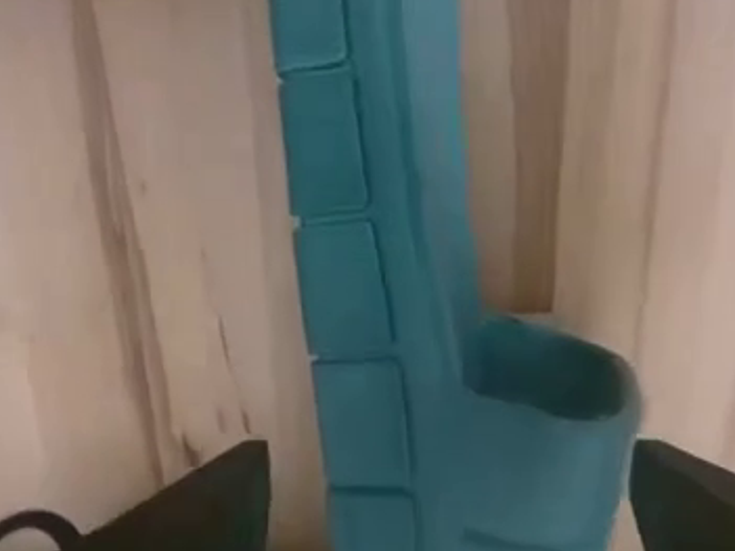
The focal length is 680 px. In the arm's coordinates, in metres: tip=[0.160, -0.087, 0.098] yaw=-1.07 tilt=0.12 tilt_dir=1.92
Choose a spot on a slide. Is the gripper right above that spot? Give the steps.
Slide: pixel (424, 384)
Where the gripper would land: (466, 402)
Gap right in the picture ~ -0.008 m
Gap up in the picture ~ 0.003 m
Picture right, in the arm's axes = (cos(yaw), sin(yaw)) = (cos(-1.07), sin(-1.07)) = (0.480, -0.877)
Picture up, in the arm's axes = (-sin(yaw), cos(yaw)) = (0.877, 0.480)
Move = gap right * picture right + gap up * picture up = -0.008 * (0.480, -0.877) + 0.003 * (0.877, 0.480) = (-0.001, 0.008) m
New position = tip + move = (0.160, -0.087) + (-0.001, 0.008) = (0.159, -0.079) m
Length of the move = sqrt((-0.001)**2 + 0.008**2) = 0.008 m
Lined up (within 0.02 m)? 0.008 < 0.02, so yes
